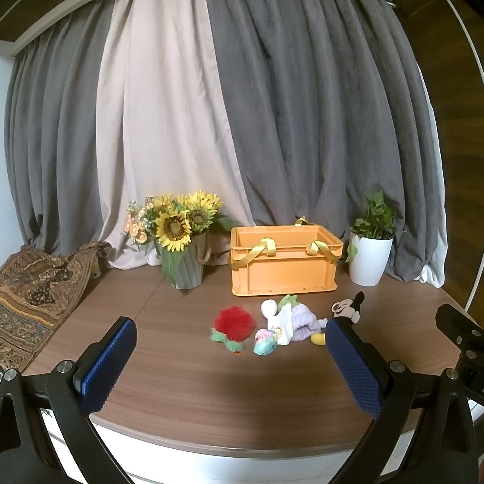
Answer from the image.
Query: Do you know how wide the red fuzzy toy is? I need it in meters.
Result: 0.076 metres
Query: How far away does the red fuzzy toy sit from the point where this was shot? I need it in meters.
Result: 0.423 metres
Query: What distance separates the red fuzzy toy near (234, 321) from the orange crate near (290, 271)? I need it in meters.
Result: 0.228 metres
